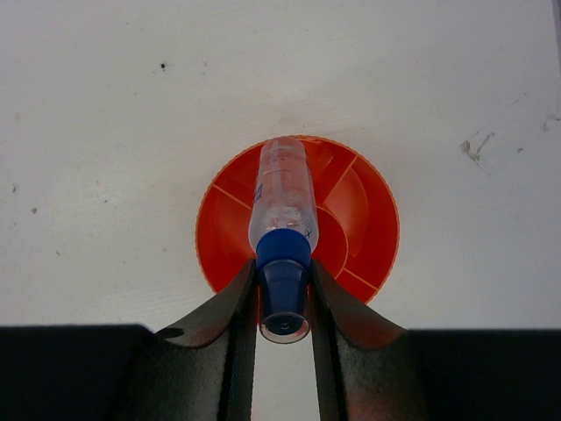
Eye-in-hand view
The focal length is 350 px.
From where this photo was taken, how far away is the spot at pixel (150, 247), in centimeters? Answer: Roughly 34.4 centimeters from the viewpoint.
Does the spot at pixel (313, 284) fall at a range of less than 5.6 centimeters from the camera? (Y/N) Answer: N
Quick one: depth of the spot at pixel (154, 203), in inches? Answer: Depth: 13.3 inches.
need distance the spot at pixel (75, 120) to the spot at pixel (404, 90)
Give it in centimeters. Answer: Around 31.4 centimeters.
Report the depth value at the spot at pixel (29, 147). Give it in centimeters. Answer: Around 32.6 centimeters.
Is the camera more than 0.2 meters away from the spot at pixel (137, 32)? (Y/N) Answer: Y
